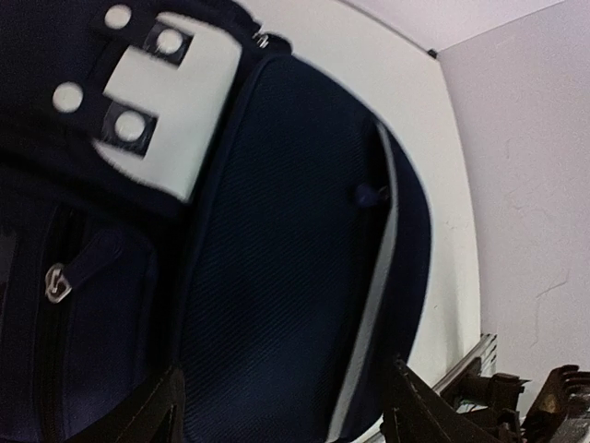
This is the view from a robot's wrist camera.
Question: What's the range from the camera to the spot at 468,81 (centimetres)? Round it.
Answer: 65 cm

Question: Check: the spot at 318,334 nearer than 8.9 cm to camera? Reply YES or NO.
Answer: NO

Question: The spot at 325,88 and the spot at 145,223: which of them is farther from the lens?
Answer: the spot at 325,88

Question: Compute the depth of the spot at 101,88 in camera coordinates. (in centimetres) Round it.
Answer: 12 cm

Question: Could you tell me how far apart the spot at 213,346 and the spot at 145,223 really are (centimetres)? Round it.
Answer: 6 cm

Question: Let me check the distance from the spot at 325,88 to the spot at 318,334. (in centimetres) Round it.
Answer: 16 cm

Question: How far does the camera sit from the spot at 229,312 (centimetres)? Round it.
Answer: 14 cm

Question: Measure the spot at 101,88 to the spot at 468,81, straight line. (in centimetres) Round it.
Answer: 81 cm

